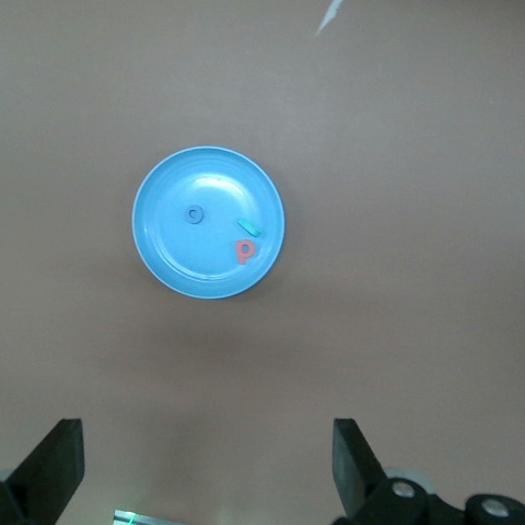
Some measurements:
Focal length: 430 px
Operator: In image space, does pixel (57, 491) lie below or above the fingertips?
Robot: below
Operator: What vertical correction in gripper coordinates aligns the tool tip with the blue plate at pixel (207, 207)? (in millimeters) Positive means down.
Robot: -106
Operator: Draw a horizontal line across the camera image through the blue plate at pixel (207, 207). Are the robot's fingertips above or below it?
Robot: below
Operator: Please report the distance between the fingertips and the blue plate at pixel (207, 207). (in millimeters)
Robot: 426
